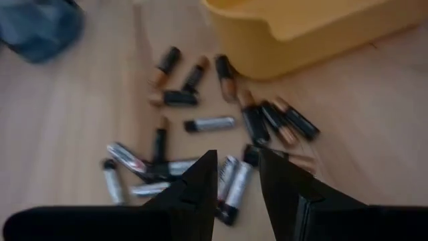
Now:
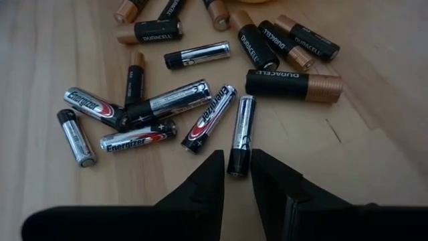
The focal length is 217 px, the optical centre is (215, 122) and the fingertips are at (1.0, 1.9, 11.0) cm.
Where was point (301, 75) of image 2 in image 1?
[285, 154]
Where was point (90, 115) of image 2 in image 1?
[126, 166]
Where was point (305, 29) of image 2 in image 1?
[294, 112]
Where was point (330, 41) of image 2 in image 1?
[313, 124]
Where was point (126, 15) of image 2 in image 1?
[157, 82]
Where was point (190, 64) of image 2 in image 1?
[203, 130]
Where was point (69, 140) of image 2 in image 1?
[107, 185]
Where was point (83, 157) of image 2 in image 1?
[120, 201]
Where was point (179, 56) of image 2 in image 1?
[195, 123]
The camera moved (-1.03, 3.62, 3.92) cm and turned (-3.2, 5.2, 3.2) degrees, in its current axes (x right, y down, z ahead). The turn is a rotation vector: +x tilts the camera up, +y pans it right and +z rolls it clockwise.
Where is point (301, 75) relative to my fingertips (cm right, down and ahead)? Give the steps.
In image 1: (285, 154)
Lens distortion: small
With the camera's turn undone = (285, 154) rotated by (3.2, -5.2, -3.2) degrees = (265, 138)
Parallax in y = 138 - 75 = 63 px
Pixels from centre = 138 - 122 = 16 px
Depth = (focal length · move down - pixels from centre · move ahead) / parallax = (217 · 3.62 - 16 · 3.92) / 63 = (785.54 - 62.72) / 63 = 722.82 / 63 = 11.5 cm
Right of the camera = (x - centre x) · depth / focal length = (301 - 215) · 11.5 / 217 = 4.6 cm
Down from the camera = (y - centre y) · depth / focal length = (75 - 122) · 11.5 / 217 = -2.5 cm
Offset = (right, down, depth) - fingertips = (4.6, -2.5, 11.5) - (1.0, 1.9, 11.0) = (3.6, -4.4, 0.5) cm
Between the fingers? no
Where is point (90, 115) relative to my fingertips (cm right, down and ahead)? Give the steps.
In image 1: (126, 166)
Lens distortion: small
With the camera's turn undone = (126, 166) rotated by (3.2, -5.2, -3.2) degrees = (106, 161)
Parallax in y = 161 - 115 = 46 px
Pixels from centre = 161 - 122 = 39 px
Depth = (focal length · move down - pixels from centre · move ahead) / parallax = (217 · 3.62 - 39 · 3.92) / 46 = (785.54 - 152.88) / 46 = 632.66 / 46 = 13.8 cm
Right of the camera = (x - centre x) · depth / focal length = (90 - 215) · 13.8 / 217 = -7.9 cm
Down from the camera = (y - centre y) · depth / focal length = (115 - 122) · 13.8 / 217 = -0.4 cm
Offset = (right, down, depth) - fingertips = (-7.9, -0.4, 13.8) - (1.0, 1.9, 11.0) = (-8.9, -2.3, 2.8) cm
Between the fingers? no
